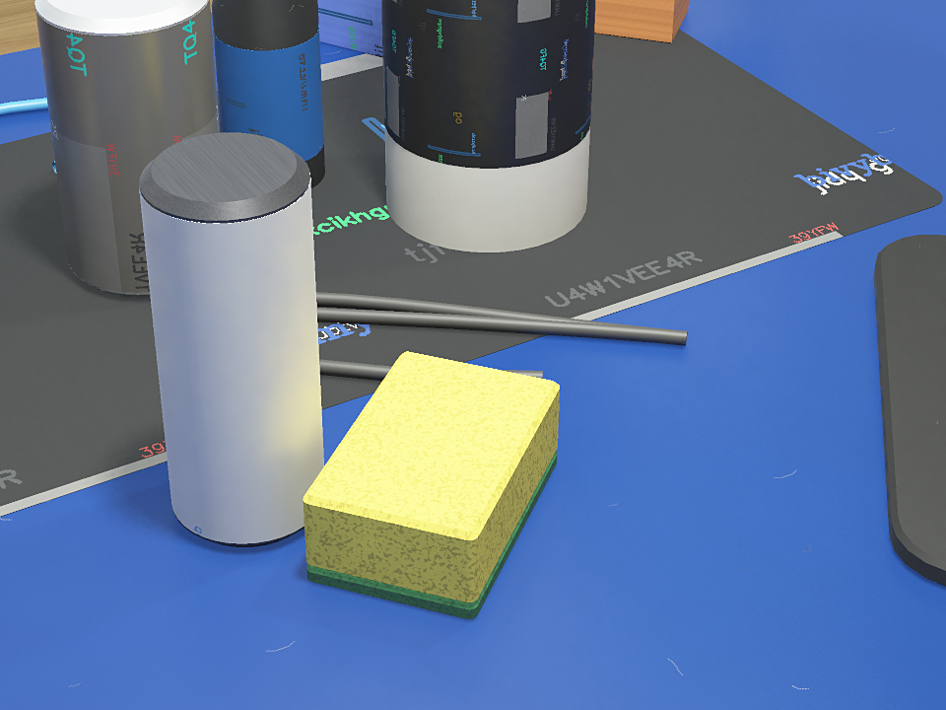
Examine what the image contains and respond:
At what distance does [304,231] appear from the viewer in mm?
613

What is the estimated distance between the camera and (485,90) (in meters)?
0.784

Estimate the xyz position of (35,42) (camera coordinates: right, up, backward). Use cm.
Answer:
(-57.2, 40.8, -257.6)

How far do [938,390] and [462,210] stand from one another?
21.0 cm

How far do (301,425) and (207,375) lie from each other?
4.0 centimetres

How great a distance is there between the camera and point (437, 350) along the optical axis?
2.512 ft

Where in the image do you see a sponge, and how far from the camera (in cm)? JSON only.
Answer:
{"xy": [433, 484], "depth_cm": 63.8}

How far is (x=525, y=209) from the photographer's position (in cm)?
81.9

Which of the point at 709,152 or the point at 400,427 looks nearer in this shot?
the point at 400,427

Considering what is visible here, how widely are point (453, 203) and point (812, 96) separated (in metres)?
0.226

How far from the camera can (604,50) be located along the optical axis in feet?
3.246

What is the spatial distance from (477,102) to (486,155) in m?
0.024

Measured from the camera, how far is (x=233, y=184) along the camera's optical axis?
0.601m

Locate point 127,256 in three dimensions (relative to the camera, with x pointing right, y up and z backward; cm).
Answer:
(-13.7, 3.9, -78.1)

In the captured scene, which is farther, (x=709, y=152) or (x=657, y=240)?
(x=709, y=152)

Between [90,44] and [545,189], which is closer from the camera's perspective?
[90,44]

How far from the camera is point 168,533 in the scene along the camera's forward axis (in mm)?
673

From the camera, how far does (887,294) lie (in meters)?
0.783
